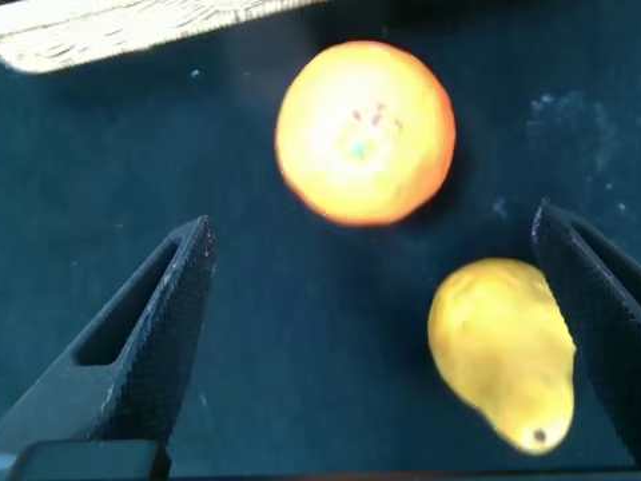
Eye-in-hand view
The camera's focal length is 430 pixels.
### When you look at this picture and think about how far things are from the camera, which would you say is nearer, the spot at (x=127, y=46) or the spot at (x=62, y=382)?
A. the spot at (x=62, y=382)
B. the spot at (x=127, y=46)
A

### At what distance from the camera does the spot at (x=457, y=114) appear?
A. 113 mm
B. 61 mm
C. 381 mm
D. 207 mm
D

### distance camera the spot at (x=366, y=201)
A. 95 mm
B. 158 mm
B

